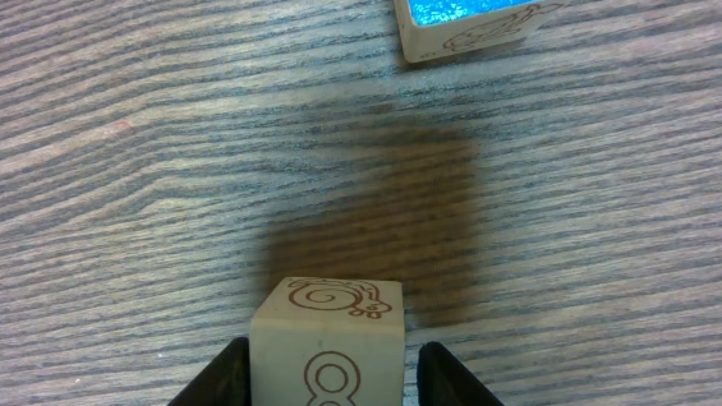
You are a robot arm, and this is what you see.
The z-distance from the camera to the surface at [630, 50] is 99 millimeters.
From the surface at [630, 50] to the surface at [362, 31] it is 63 millimeters.
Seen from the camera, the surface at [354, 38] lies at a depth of 102 millimeters.
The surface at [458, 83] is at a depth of 102 millimeters.
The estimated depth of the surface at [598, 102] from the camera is 101 millimeters.
